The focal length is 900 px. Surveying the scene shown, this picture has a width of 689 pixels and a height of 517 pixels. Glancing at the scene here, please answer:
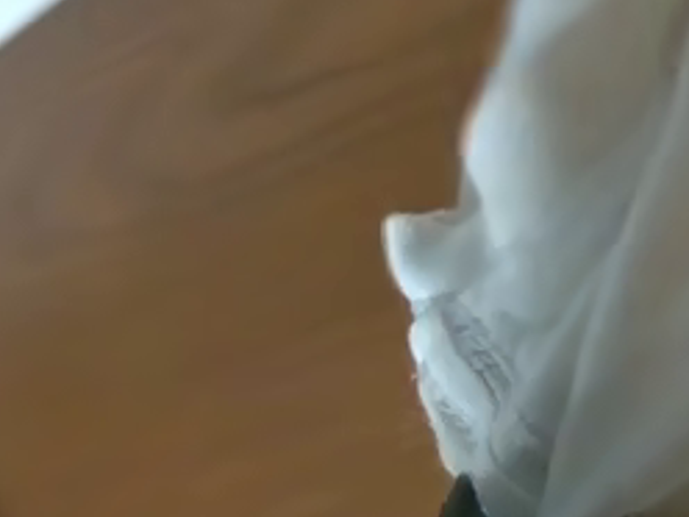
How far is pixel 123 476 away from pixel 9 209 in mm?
173

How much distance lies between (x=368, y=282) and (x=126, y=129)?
0.580ft

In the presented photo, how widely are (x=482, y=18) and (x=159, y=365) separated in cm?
23.7

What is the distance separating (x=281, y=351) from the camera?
1.329ft

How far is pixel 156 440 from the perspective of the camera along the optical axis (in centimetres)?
46.5

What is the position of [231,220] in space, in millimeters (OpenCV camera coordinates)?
(-48, -18, 426)

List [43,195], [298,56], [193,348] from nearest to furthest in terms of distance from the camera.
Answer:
[298,56], [193,348], [43,195]

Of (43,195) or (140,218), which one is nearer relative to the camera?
(140,218)

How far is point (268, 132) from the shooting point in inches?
16.11

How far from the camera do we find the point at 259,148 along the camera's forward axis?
1.357 ft

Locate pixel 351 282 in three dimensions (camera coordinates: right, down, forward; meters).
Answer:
(0.004, 0.009, 0.376)

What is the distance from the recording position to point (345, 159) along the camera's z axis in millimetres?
378

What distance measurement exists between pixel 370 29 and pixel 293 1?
0.158ft

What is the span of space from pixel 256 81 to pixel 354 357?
0.132 metres

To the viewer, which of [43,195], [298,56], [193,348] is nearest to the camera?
[298,56]

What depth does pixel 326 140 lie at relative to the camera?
0.385 m

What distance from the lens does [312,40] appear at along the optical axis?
0.390 metres

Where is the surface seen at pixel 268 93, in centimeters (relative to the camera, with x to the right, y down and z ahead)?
(-3.2, -7.3, 40.9)

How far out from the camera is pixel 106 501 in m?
0.493

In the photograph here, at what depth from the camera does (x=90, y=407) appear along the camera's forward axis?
502mm

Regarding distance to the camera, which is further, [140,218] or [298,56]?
[140,218]

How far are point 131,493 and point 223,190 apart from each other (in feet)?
0.530
